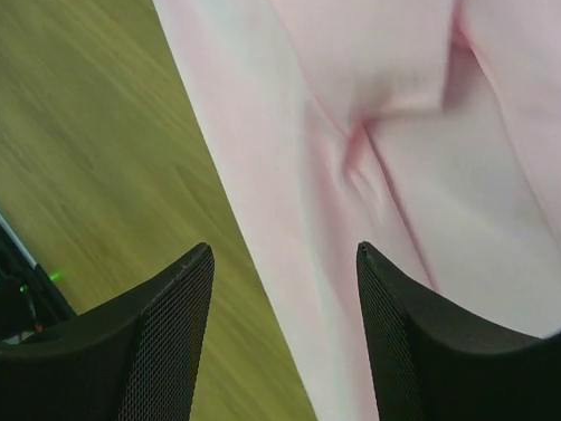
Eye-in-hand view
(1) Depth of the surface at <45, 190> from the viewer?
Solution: That's 43.0 cm.
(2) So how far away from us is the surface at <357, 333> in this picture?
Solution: Maybe 24.4 cm.
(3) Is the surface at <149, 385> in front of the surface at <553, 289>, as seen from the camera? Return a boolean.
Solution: true
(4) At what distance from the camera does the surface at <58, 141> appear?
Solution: Close to 39.1 cm.
